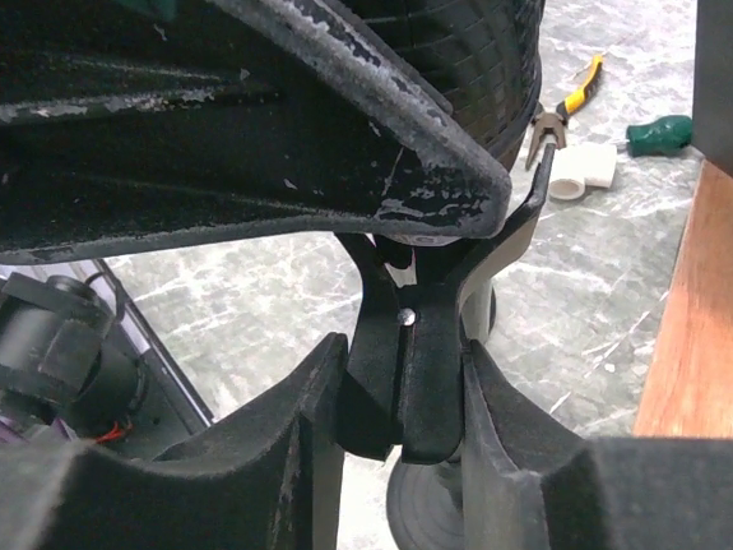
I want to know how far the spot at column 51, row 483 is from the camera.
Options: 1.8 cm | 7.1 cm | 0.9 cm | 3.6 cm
3.6 cm

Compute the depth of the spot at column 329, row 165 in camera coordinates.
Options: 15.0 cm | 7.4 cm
7.4 cm

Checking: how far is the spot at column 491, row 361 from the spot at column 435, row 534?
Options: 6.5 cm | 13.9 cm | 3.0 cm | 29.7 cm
29.7 cm

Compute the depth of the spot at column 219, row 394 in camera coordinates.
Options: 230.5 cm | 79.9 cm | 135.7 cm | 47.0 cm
47.0 cm

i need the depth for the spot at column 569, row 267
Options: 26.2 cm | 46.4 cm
46.4 cm

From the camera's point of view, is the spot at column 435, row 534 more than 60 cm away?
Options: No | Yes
No

